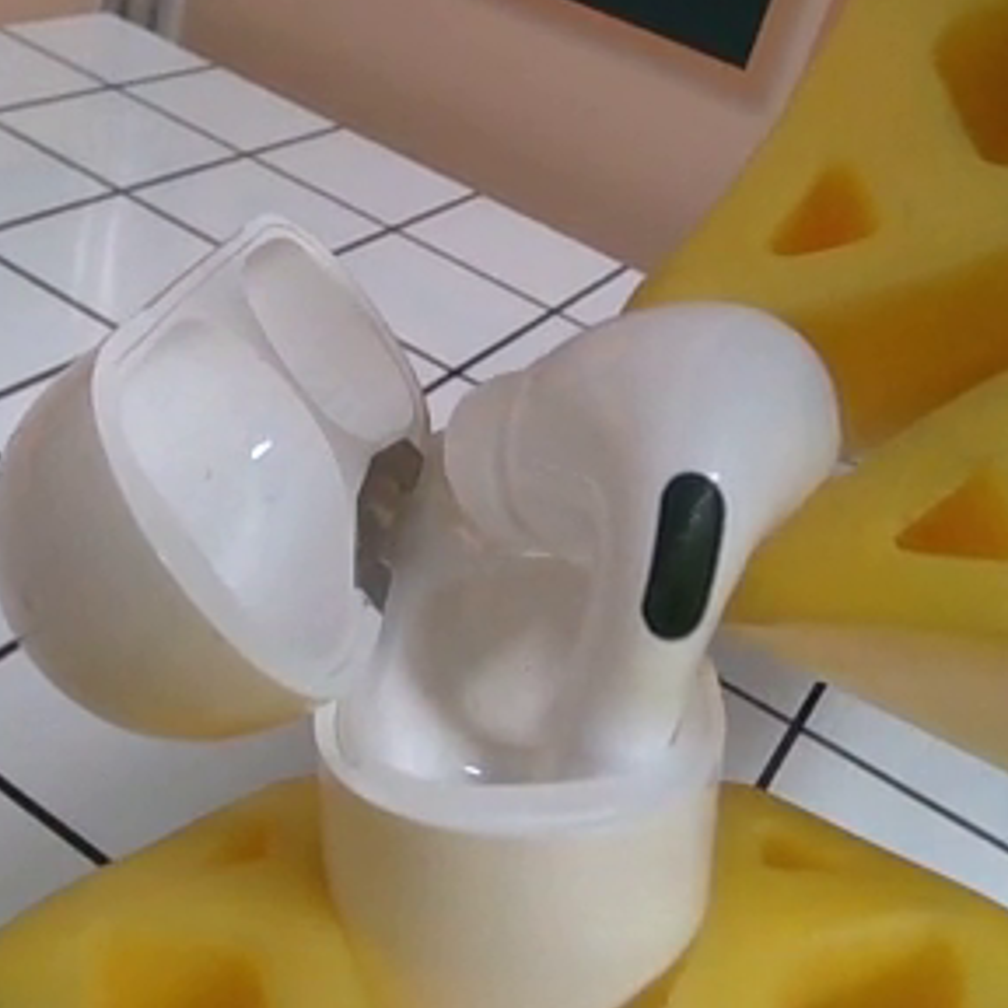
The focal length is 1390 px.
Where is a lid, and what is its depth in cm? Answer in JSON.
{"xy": [260, 407], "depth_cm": 8.4}
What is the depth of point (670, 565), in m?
0.071
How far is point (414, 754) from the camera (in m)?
0.075
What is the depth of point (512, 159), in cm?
85.8
